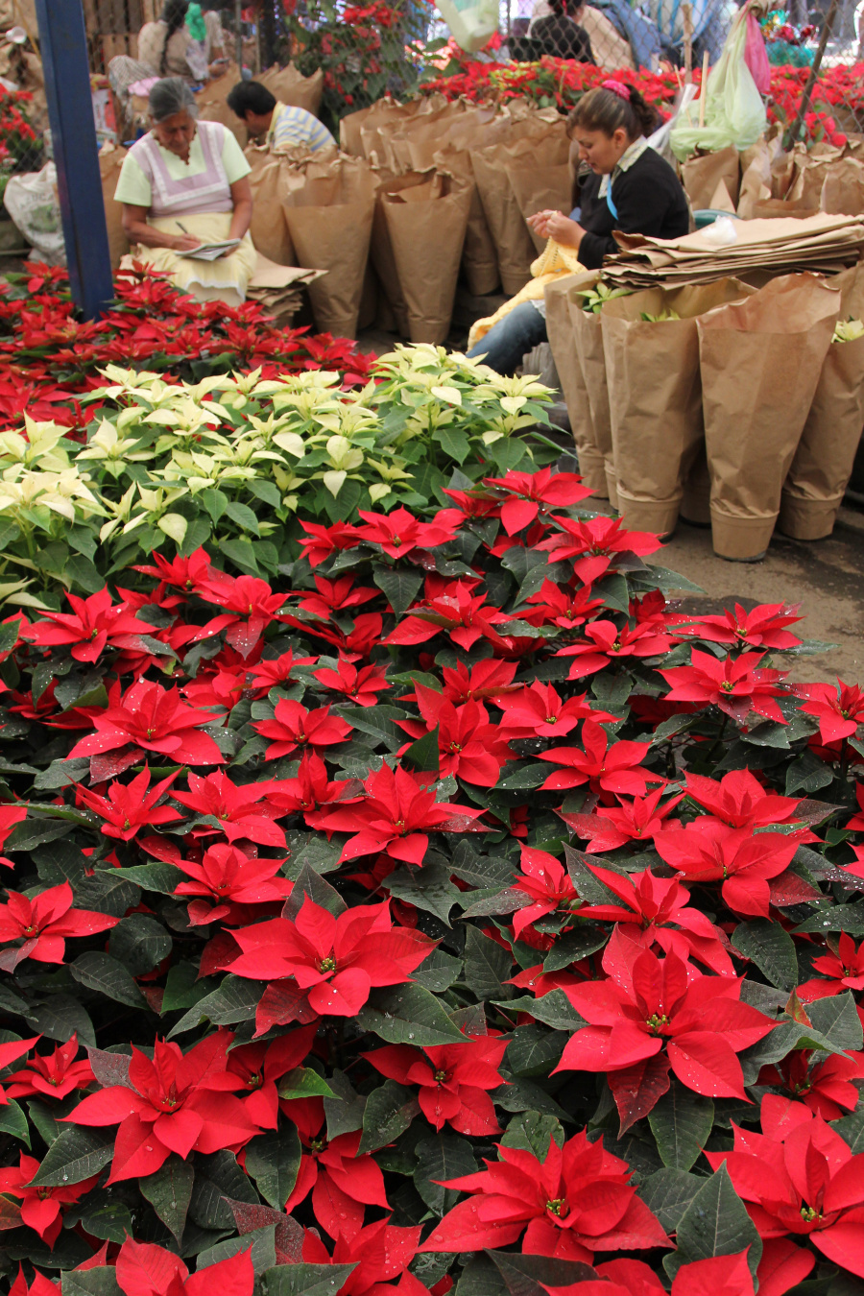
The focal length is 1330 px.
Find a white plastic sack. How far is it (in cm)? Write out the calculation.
Location: (724, 104)
Edge pixels: (705, 151), (745, 8)
Apparent size = sqrt((745 - 705)^2 + (151 - 8)^2) = 148 px
True size: about 42.5 cm
Depth = focal length * true size / apparent size = 1330 * 42.5 / 148 = 381.9 cm
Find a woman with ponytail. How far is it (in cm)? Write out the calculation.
Location: (597, 214)
Edge pixels: (496, 370), (652, 108)
Apparent size = sqrt((652 - 496)^2 + (370 - 108)^2) = 305 px
True size: about 76.0 cm
Depth = focal length * true size / apparent size = 1330 * 76.0 / 305 = 331.4 cm
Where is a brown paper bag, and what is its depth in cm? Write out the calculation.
Location: (759, 400)
Edge pixels: (728, 556), (785, 276)
Apparent size = sqrt((785 - 728)^2 + (556 - 276)^2) = 286 px
True size: about 58.9 cm
Depth = focal length * true size / apparent size = 1330 * 58.9 / 286 = 273.9 cm
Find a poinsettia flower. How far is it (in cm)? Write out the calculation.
Location: (549, 1204)
Edge pixels: (445, 1214), (642, 1202)
Apparent size = sqrt((642 - 445)^2 + (1214 - 1202)^2) = 197 px
True size: about 21.2 cm
Depth = focal length * true size / apparent size = 1330 * 21.2 / 197 = 143.1 cm
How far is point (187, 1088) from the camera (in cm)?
150.8
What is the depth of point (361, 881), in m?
1.663
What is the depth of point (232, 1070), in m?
1.533
